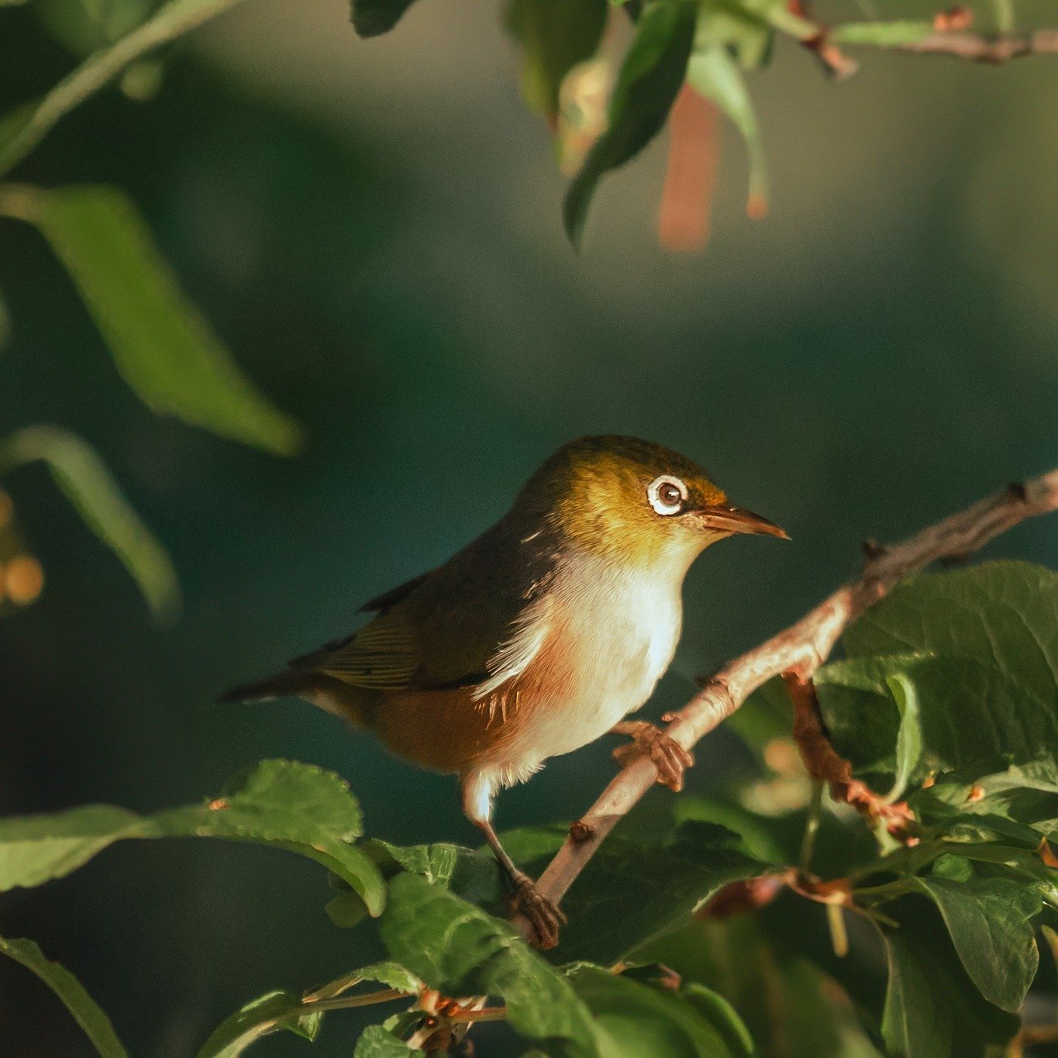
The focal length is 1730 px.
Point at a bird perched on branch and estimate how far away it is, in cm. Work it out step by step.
Position in the image: (531, 632)
Opposite edges: (391, 750), (709, 480)
Apparent size = √((709 - 391)² + (750 - 480)²) = 417 px
Real size ≈ 6.9 cm
Depth = focal length × real size / apparent size = 1730 × 6.9 / 417 = 28.6 cm
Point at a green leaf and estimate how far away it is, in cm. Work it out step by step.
Position in the image: (150, 318)
Opposite edges: (34, 188), (284, 453)
Apparent size = √((284 - 34)² + (453 - 188)²) = 364 px
Real size ≈ 5.7 cm
Depth = focal length × real size / apparent size = 1730 × 5.7 / 364 = 27.1 cm
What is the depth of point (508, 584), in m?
0.288
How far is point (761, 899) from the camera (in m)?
0.284
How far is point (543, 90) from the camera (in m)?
0.290
